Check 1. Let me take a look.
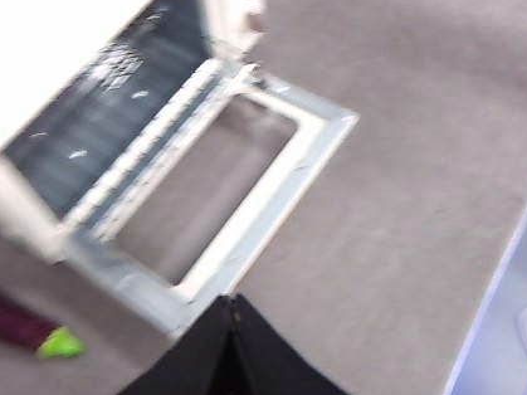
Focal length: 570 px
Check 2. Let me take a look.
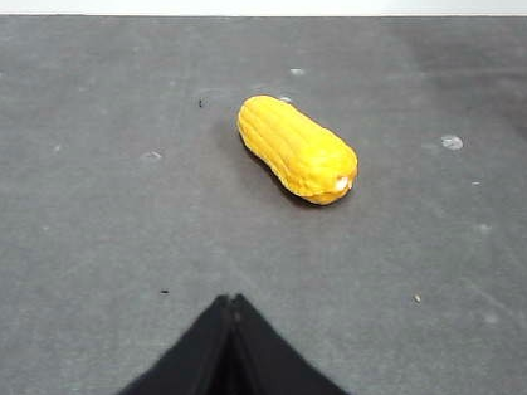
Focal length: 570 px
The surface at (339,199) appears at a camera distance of 38 centimeters.
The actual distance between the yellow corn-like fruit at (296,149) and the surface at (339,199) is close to 5 centimeters.
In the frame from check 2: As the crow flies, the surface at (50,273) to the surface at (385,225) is 20 centimeters.
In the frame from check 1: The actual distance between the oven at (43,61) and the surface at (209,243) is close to 24 centimeters.
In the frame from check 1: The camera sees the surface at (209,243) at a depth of 58 centimeters.
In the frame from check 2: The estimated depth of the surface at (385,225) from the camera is 36 centimeters.
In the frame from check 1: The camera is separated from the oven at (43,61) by 43 centimeters.
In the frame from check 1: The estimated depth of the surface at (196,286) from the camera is 51 centimeters.
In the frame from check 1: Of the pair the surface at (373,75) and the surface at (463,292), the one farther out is the surface at (373,75).
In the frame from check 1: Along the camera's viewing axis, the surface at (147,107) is 61 centimeters out.
